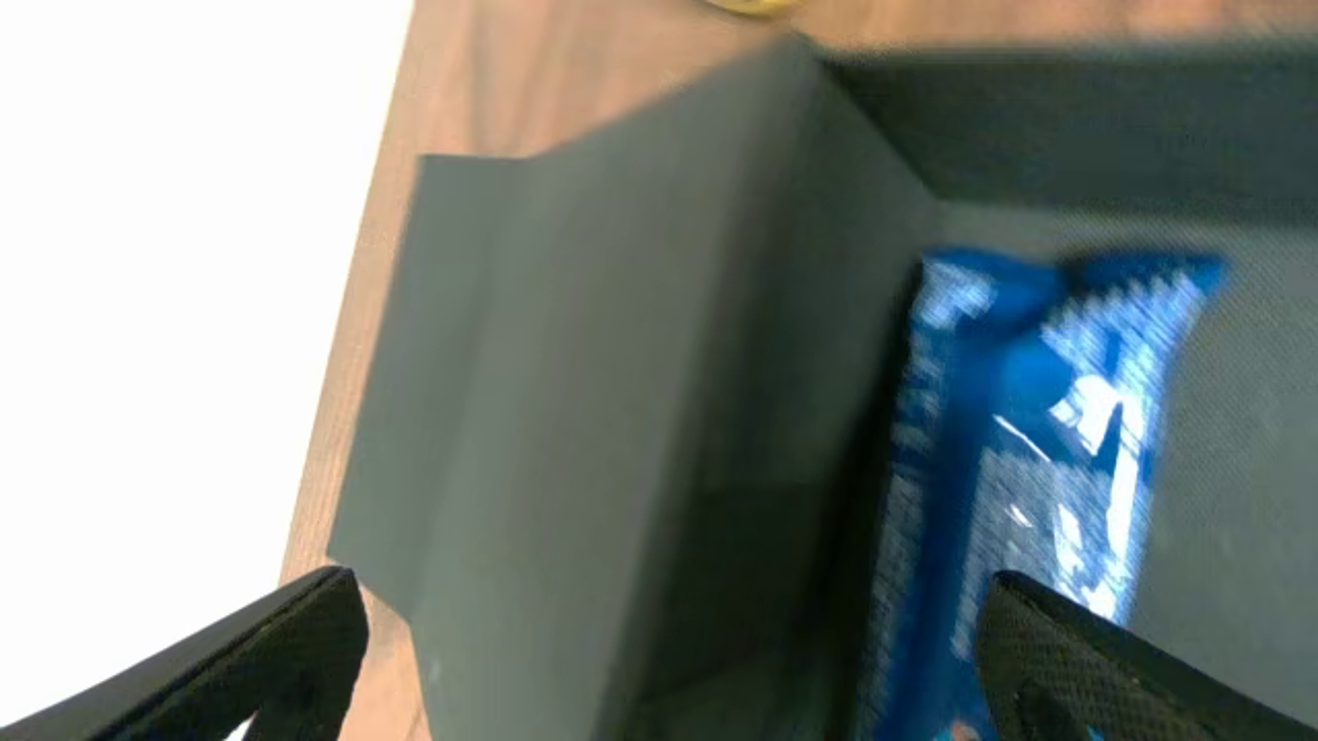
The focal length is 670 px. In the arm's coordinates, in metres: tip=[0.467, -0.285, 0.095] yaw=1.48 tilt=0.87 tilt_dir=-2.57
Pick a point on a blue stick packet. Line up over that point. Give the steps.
Blue stick packet: at (1026, 435)
Spot straight below the gripper: (877, 563)
Gap right in the image ~ 0.041 m
Gap up in the image ~ 0.029 m
Image right, in the arm's axes = (cos(yaw), sin(yaw)) = (cos(1.48), sin(1.48)) = (0.091, 0.996)
Image up, in the arm's axes = (-sin(yaw), cos(yaw)) = (-0.996, 0.091)
Move = gap right * image right + gap up * image up = 0.041 * (0.091, 0.996) + 0.029 * (-0.996, 0.091) = (-0.025, 0.043) m
Goal = tip + move = (0.467, -0.285) + (-0.025, 0.043) = (0.442, -0.242) m
Distance to move = sqrt((-0.025)**2 + 0.043**2) = 0.050 m
Lined up already (within 0.02 m)? 0.050 >= 0.02, so no
